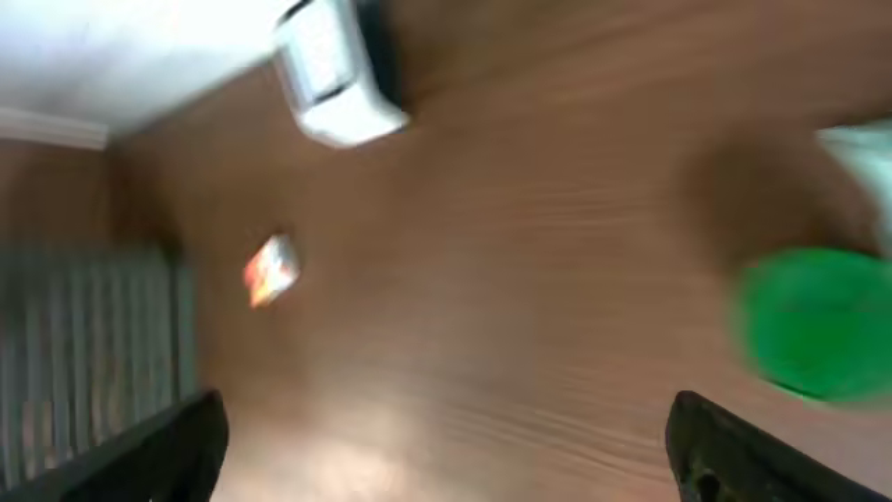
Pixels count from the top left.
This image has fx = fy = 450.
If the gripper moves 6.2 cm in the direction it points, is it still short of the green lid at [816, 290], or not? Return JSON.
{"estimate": true}
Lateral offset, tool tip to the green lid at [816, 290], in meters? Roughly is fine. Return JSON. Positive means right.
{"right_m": 0.16}
